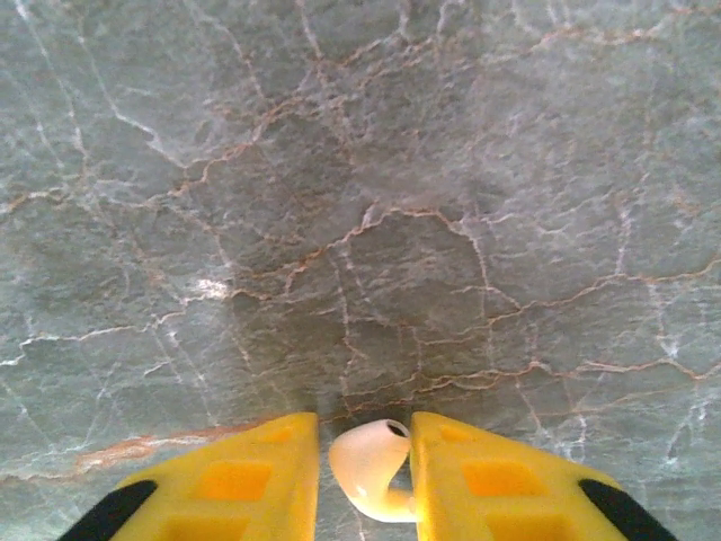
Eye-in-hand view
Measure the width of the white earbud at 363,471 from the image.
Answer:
1.4 cm.
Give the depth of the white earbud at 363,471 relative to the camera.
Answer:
8.8 cm.
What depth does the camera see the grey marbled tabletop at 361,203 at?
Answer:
7.2 cm.
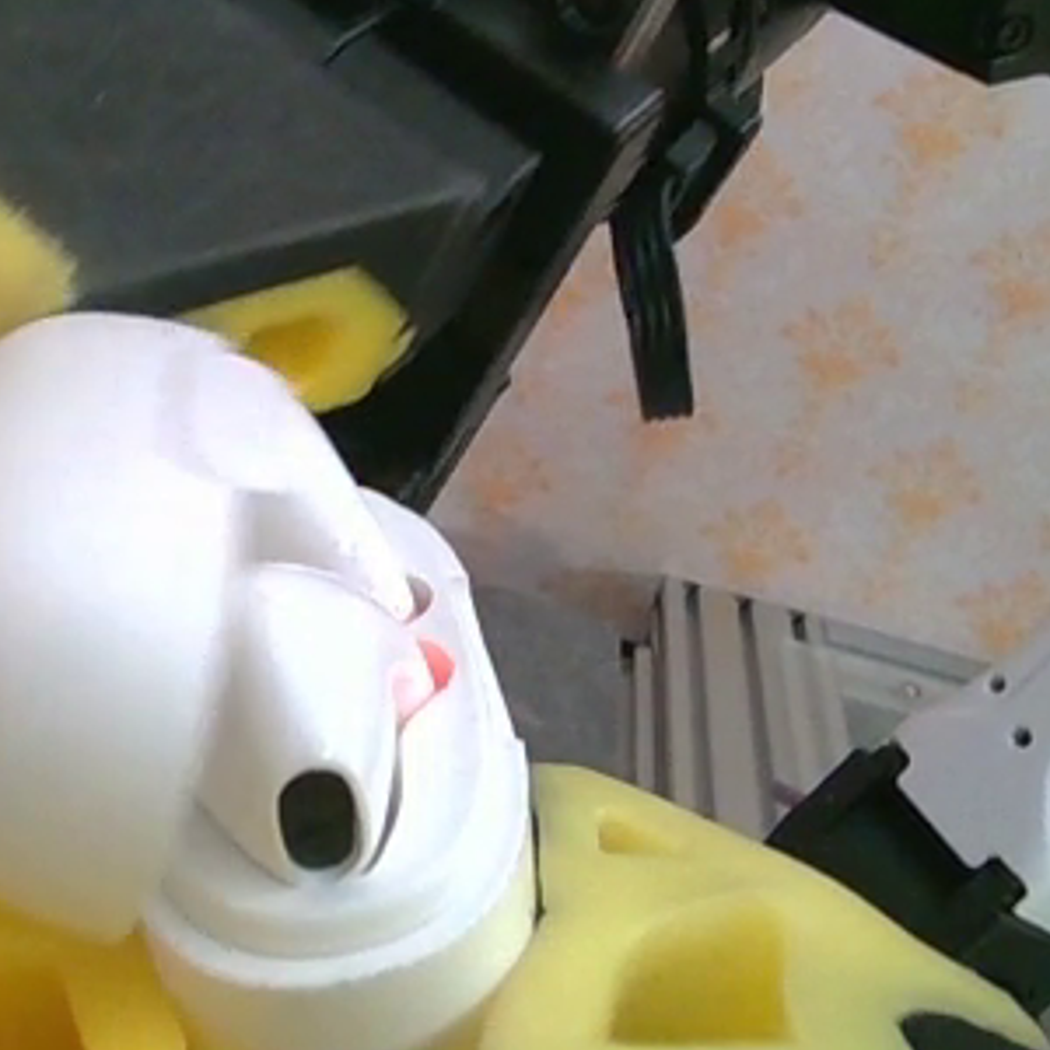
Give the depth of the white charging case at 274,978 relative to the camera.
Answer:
6.1 cm.
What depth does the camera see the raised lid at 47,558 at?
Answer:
6.2 cm.
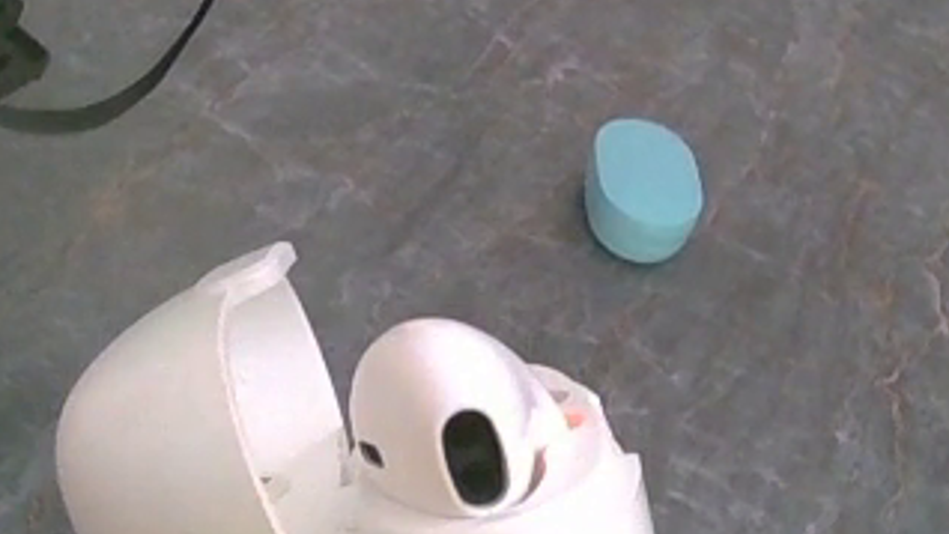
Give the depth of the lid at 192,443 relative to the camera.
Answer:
6.9 cm.
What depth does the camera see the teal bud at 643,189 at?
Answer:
42.7 cm.
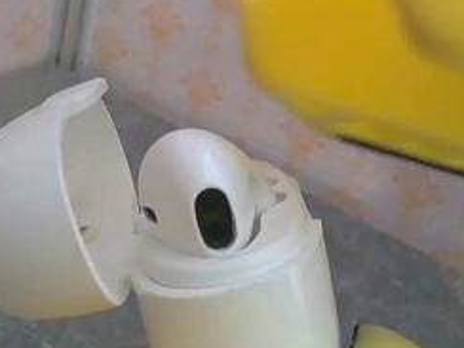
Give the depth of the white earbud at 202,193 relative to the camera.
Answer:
7.1 cm.
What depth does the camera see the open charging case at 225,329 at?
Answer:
7.0 cm.
